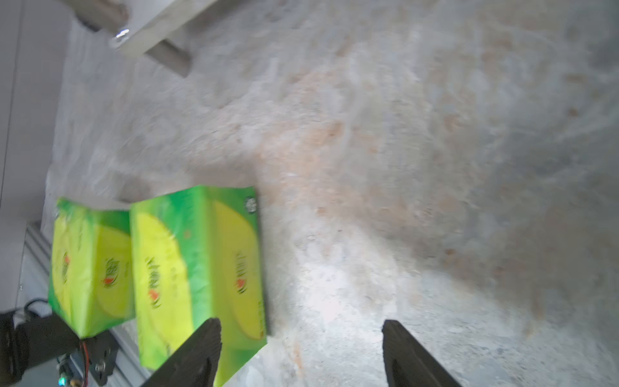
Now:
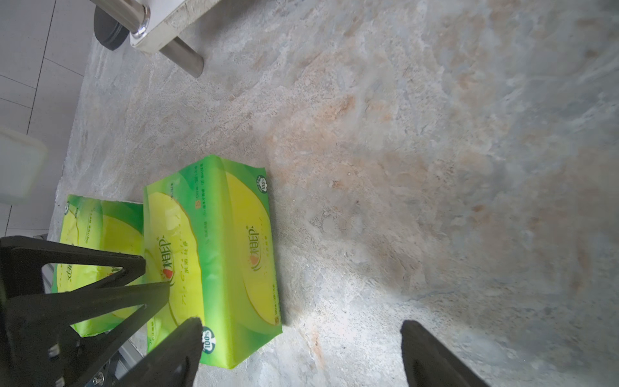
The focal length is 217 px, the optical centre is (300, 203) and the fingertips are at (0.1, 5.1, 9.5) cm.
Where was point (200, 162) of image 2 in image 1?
[188, 189]
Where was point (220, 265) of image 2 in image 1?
[208, 293]
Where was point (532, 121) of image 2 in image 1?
[509, 174]
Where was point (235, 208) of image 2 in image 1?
[223, 237]
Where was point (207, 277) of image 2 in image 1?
[196, 304]
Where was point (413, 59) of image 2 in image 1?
[402, 92]
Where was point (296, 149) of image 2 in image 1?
[283, 169]
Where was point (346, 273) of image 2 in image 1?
[326, 296]
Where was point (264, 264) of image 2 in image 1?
[251, 284]
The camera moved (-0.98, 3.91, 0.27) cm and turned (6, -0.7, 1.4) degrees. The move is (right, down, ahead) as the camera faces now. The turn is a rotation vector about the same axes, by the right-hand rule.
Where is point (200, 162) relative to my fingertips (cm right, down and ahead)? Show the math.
Same point in image 1: (188, 189)
Lens distortion: small
Without the rotation = (188, 189) rotated by (-6, 0.7, -1.4) degrees = (191, 214)
Parallax in y = 214 - 162 = 52 px
Pixels from centre = 214 - 203 = 11 px
Depth = (focal length * move down - pixels from centre * move ahead) / parallax = (217 * 3.91 - 11 * 0.27) / 52 = (848.47 - 2.97) / 52 = 845.5 / 52 = 16.3 cm
Right of the camera: about -7.5 cm
Down from the camera: about -2.9 cm
From the fingertips = (right, down, depth) - fingertips = (-7.5, -2.9, 16.3) - (0.1, 5.1, 9.5) = (-7.6, -8.0, 6.8) cm
Would closing now pinch that exact spot? no
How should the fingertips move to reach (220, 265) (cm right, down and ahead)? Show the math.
Same point in image 1: (208, 293)
Lens distortion: small
Without the rotation = (208, 293) rotated by (-6, 0.7, -1.4) degrees = (209, 323)
Parallax in y = 323 - 265 = 58 px
Pixels from centre = 323 - 203 = 120 px
Depth = (focal length * move down - pixels from centre * move ahead) / parallax = (217 * 3.91 - 120 * 0.27) / 58 = (848.47 - 32.4) / 58 = 816.07 / 58 = 14.1 cm
Right of the camera: about -5.2 cm
Down from the camera: about 3.7 cm
From the fingertips = (right, down, depth) - fingertips = (-5.2, 3.7, 14.1) - (0.1, 5.1, 9.5) = (-5.3, -1.4, 4.6) cm
Would closing now pinch that exact spot? no
